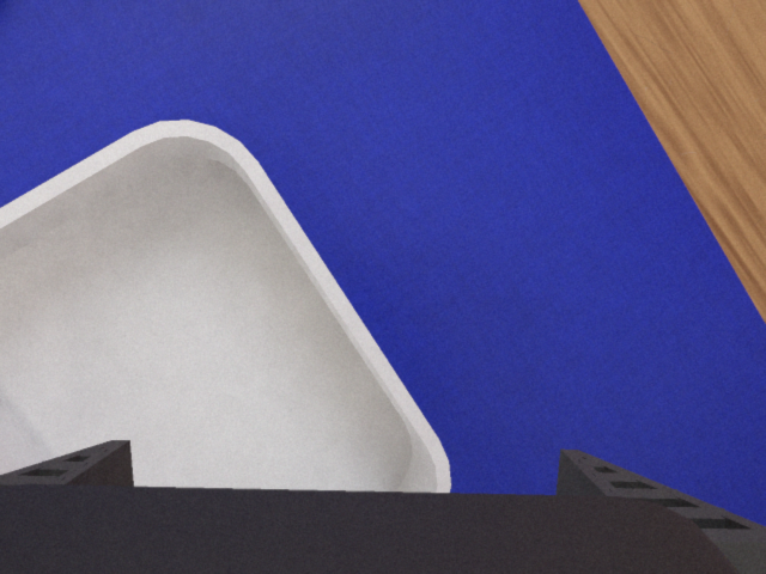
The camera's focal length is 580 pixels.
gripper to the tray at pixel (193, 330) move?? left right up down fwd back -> 5.4 centimetres to the left, then 1.4 centimetres up, then 6.5 centimetres forward
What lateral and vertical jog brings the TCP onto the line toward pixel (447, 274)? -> 3.1 centimetres to the right, then 2.8 centimetres up
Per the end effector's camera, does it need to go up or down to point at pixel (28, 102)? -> up
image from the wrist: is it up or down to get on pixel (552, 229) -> up
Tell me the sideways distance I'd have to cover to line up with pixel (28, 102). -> 10.2 centimetres to the left
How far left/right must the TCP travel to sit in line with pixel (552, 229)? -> 7.2 centimetres to the right
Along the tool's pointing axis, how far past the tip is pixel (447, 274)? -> approx. 8.9 centimetres
